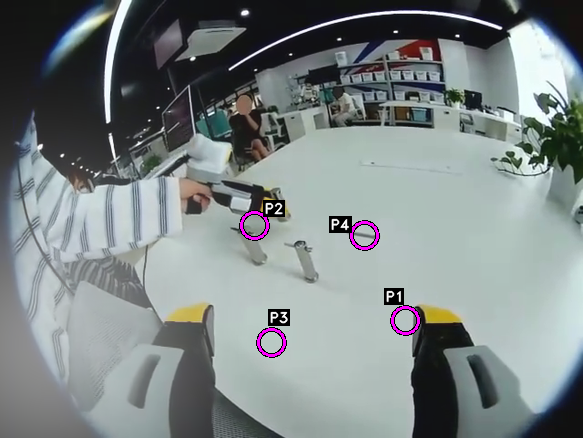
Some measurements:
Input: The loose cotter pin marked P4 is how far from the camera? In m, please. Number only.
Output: 0.286
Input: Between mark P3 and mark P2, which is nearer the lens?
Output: mark P3
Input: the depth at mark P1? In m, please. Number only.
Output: 0.165
